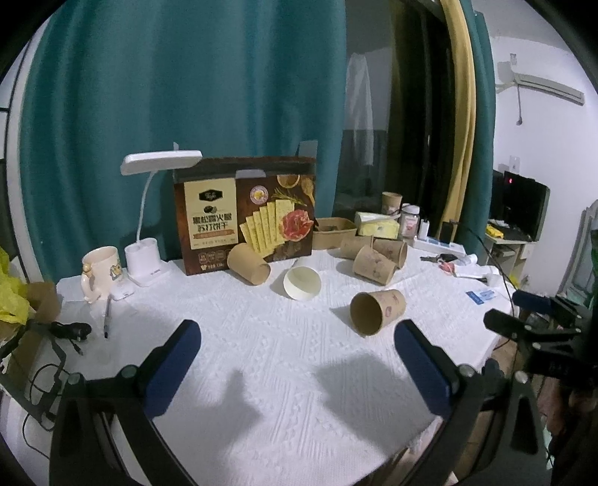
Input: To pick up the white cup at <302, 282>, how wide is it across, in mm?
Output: The true width of the white cup at <302, 282> is 72 mm.
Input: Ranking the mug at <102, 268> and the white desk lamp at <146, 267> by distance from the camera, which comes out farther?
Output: Of the mug at <102, 268> and the white desk lamp at <146, 267>, the one farther from the camera is the white desk lamp.
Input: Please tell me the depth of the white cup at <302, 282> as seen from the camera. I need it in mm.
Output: The white cup at <302, 282> lies at roughly 435 mm from the camera.
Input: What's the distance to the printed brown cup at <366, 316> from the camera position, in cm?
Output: The printed brown cup at <366, 316> lies at roughly 36.9 cm from the camera.
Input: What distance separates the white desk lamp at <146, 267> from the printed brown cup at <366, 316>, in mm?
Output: A string stretched from the white desk lamp at <146, 267> to the printed brown cup at <366, 316> would measure 480 mm.
